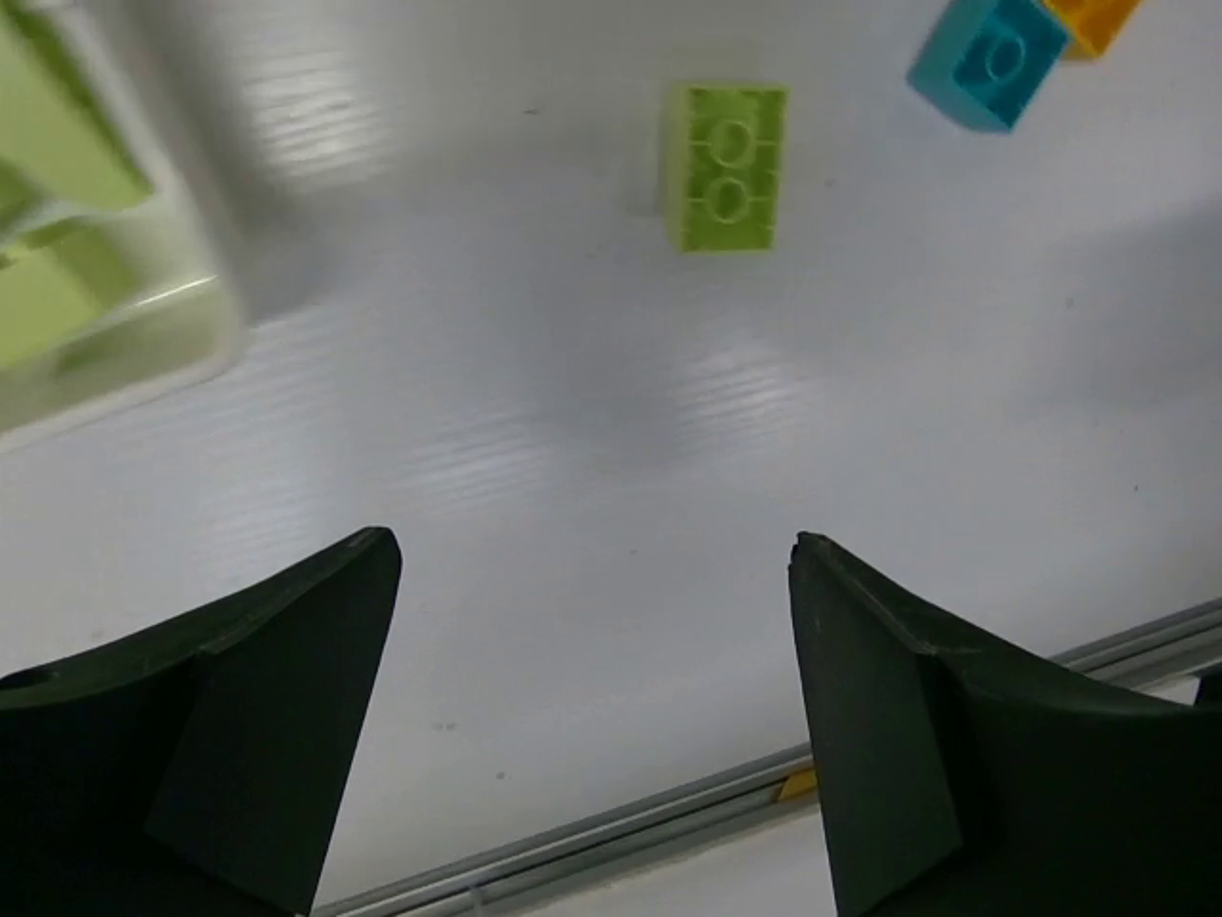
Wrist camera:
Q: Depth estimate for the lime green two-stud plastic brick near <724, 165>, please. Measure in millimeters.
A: 220 millimeters
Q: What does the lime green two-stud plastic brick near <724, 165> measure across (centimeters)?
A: 3.4 centimeters
